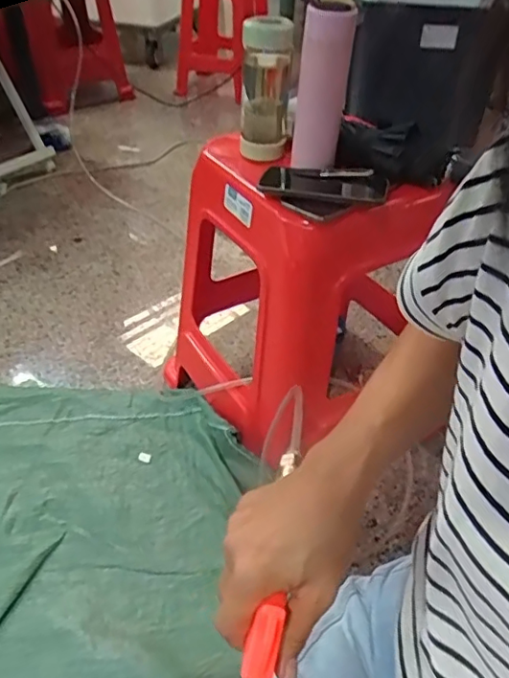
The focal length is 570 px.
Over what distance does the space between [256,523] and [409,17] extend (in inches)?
58.07

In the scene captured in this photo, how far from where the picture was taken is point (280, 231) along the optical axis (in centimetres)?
71.7

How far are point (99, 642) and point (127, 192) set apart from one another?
1226 millimetres

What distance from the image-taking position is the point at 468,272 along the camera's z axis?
1.018 feet

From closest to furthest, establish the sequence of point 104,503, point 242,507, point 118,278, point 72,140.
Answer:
point 242,507
point 104,503
point 118,278
point 72,140

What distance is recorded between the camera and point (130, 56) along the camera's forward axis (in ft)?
6.570

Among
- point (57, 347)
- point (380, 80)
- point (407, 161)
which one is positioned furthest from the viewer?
point (380, 80)

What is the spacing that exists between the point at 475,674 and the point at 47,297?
1.184 meters

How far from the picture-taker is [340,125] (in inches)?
28.58

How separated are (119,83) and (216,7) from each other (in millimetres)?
459

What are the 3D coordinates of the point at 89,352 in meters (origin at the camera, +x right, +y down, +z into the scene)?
(-0.342, 0.029, 1.174)

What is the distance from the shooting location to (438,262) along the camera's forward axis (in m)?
0.323

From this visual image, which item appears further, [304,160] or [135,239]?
[135,239]

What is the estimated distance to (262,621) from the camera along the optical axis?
33.3 centimetres

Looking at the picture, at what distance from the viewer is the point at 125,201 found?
64.25 inches

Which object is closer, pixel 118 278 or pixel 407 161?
pixel 407 161

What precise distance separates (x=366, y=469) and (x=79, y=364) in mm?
887

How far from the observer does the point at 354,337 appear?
4.020 ft

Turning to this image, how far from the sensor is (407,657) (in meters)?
0.366

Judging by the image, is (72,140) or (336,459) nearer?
(336,459)

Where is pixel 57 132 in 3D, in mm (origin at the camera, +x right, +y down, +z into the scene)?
(-574, -603, 1654)

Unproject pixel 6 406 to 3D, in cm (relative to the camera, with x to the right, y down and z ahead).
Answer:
(-46.1, 12.6, 105.1)

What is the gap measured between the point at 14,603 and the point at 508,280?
0.808 m
